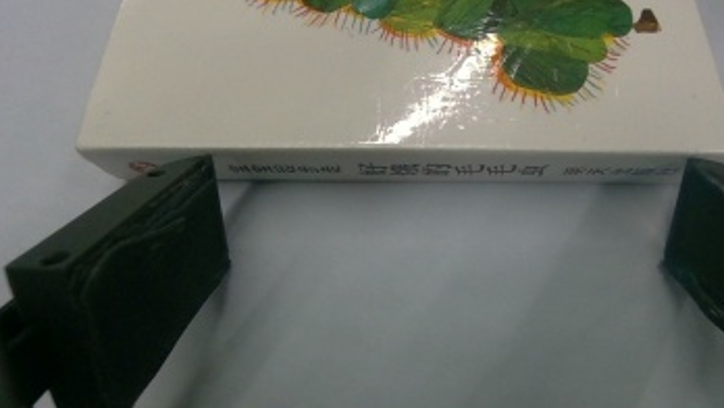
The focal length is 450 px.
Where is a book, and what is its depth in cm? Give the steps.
Pixel: (394, 94)
Endpoints: (107, 55), (710, 55)
Size in the image = 710 − 107 = 603 px
Physical size ≈ 11.6 cm
Depth = focal length × physical size / size in the image = 450 × 11.6 / 603 = 8.7 cm
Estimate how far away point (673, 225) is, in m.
0.084
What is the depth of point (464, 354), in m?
0.090
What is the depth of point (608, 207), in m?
0.101
